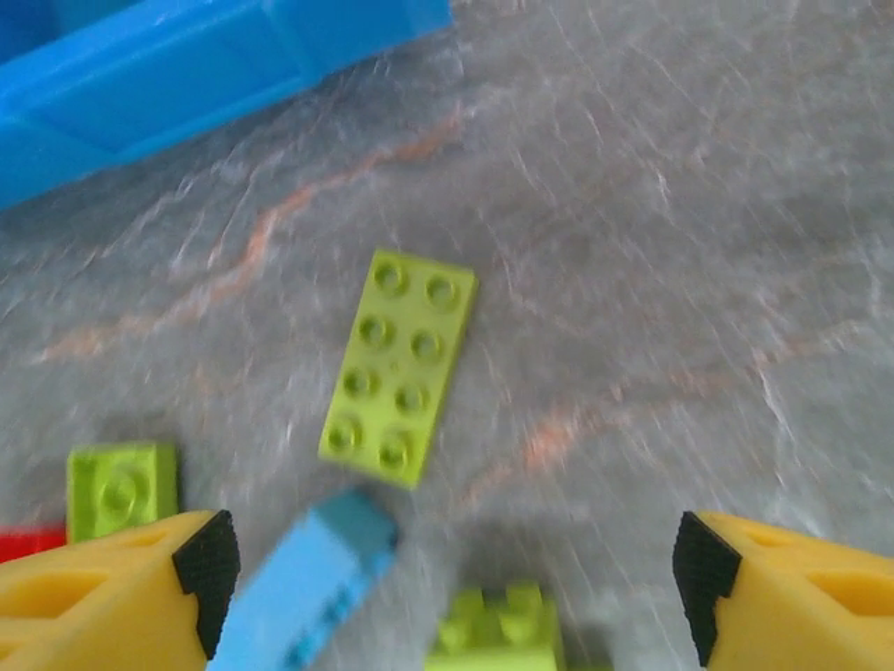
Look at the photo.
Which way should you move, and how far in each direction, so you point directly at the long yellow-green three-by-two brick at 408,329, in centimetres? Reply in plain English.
1.3 centimeters left and 0.4 centimeters up, roughly.
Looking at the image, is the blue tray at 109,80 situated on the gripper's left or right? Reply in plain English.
Pretty sure it's left.
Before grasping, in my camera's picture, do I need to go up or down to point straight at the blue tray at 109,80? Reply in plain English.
Head up to aim at the blue tray at 109,80.
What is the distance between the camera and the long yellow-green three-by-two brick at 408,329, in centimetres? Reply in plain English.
Roughly 15.9 centimeters from the viewpoint.
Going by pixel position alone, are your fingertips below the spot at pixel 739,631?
No.
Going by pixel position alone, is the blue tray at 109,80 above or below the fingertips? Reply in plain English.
In the picture, the blue tray at 109,80 is above the fingertips.
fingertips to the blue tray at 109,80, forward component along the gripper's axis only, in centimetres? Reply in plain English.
Around 8.2 centimeters forward.
